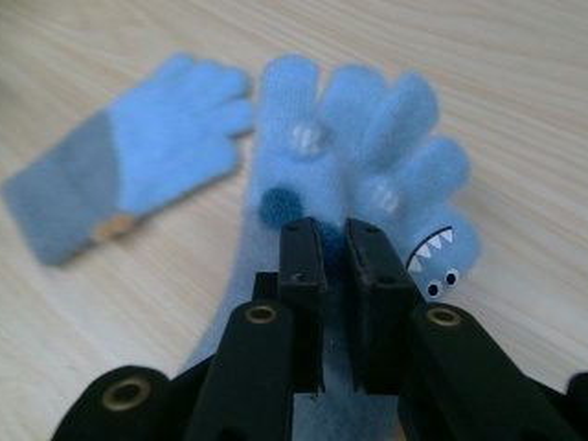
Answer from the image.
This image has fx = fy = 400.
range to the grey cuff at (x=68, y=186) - 19.2 cm
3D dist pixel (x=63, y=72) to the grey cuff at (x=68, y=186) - 9.7 cm
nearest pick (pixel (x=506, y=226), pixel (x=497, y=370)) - pixel (x=497, y=370)
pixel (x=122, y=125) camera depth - 20.8 cm
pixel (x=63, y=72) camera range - 24.3 cm
